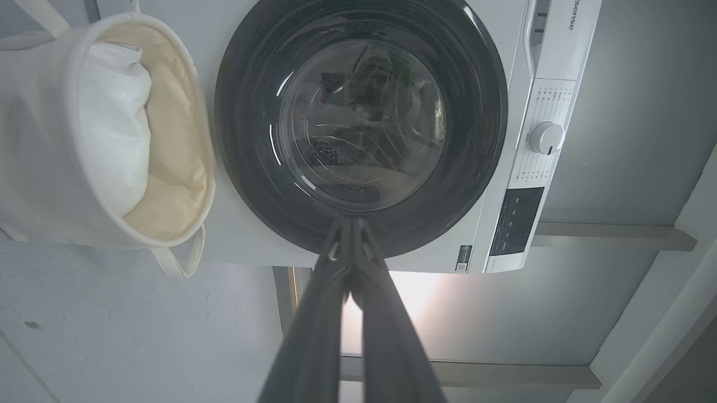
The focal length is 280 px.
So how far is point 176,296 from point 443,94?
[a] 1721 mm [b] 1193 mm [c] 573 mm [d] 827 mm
[d] 827 mm

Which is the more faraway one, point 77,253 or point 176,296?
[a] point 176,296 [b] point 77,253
[a] point 176,296

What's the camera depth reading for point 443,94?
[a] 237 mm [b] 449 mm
[b] 449 mm

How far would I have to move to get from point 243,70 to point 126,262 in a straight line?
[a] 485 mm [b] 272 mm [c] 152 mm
[a] 485 mm

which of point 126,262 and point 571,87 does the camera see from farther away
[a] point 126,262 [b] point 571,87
[a] point 126,262

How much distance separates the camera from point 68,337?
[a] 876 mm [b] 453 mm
[b] 453 mm

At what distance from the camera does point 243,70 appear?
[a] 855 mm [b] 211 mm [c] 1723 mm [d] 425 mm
[d] 425 mm

